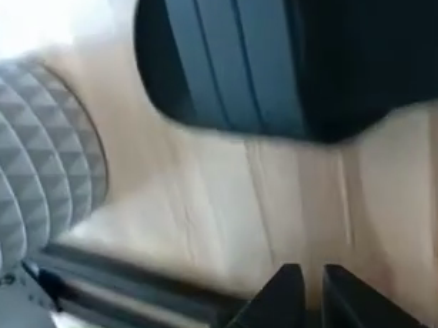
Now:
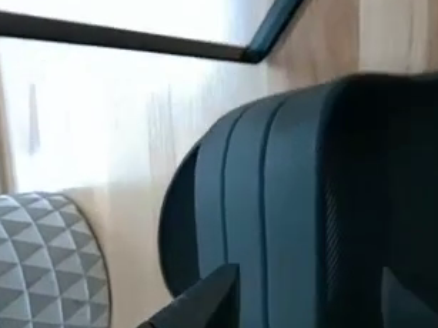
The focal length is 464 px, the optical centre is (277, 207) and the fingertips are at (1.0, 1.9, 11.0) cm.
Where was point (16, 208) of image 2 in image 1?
[4, 88]
